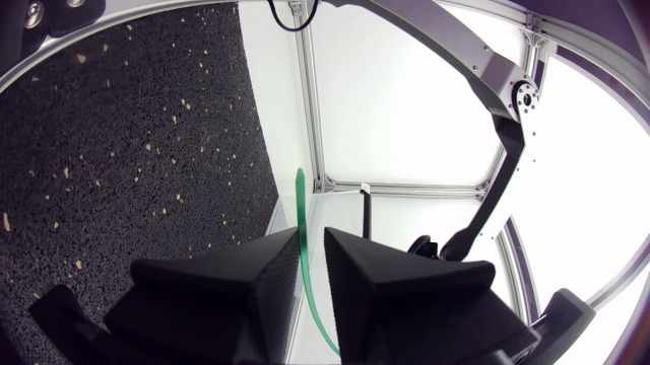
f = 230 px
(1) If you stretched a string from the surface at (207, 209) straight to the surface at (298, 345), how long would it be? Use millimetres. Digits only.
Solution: 527
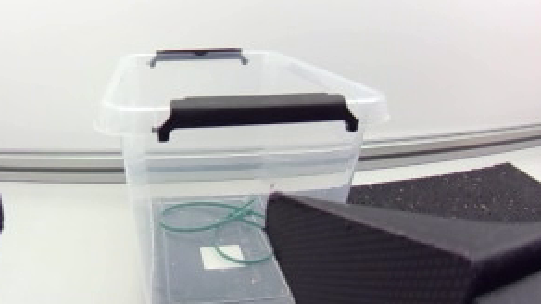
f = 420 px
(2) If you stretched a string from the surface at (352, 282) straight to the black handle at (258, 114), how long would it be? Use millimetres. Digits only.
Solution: 166
